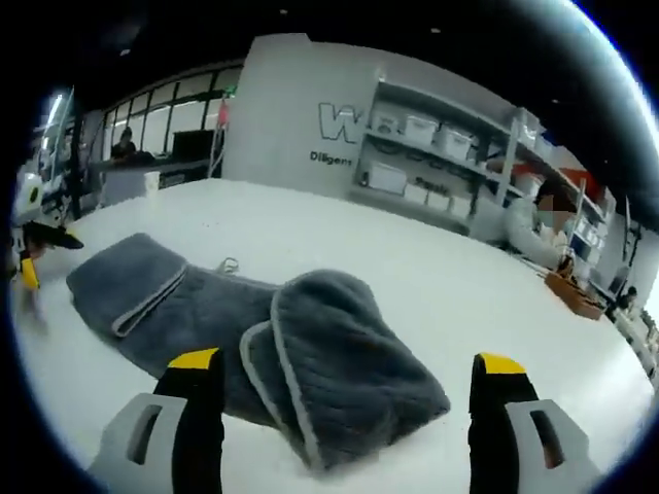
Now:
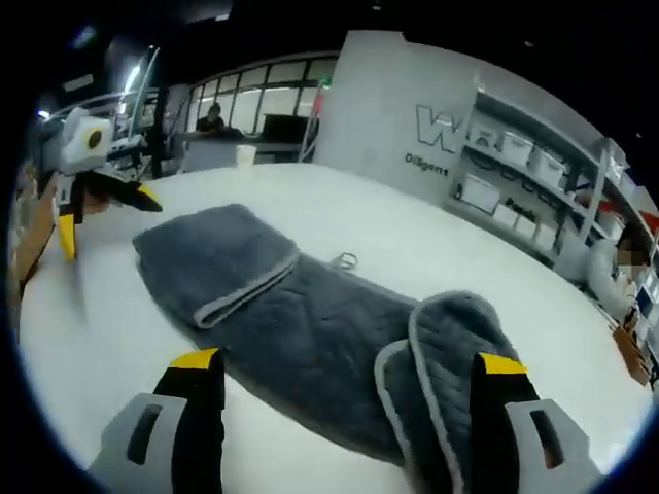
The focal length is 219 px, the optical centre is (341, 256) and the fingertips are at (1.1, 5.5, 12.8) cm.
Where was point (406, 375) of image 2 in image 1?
[269, 349]
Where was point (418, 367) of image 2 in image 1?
[276, 342]
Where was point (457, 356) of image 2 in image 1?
[313, 328]
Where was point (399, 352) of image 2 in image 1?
[262, 331]
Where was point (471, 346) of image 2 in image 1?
[328, 318]
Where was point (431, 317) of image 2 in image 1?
[290, 298]
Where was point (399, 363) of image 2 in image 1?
[262, 340]
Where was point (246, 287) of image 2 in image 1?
[146, 300]
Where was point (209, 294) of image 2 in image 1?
[121, 309]
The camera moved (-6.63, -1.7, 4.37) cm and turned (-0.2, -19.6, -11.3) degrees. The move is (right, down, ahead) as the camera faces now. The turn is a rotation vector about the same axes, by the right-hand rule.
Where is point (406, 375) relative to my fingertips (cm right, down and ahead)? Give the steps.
In image 1: (269, 349)
Lens distortion: too large to triangulate
Depth: about 14.1 cm
Right of the camera: about 4.9 cm
Down from the camera: about 8.9 cm
From the fingertips = (right, down, depth) - fingertips = (4.9, 8.9, 14.1) - (1.1, 5.5, 12.8) = (3.8, 3.4, 1.3) cm
If I closed now, would that point be between the fingertips? no
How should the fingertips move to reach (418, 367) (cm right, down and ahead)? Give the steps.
In image 1: (276, 342)
Lens distortion: too large to triangulate
Depth: about 14.2 cm
Right of the camera: about 5.8 cm
Down from the camera: about 8.4 cm
From the fingertips = (right, down, depth) - fingertips = (5.8, 8.4, 14.2) - (1.1, 5.5, 12.8) = (4.7, 2.9, 1.4) cm
If I closed now, would that point be between the fingertips? no
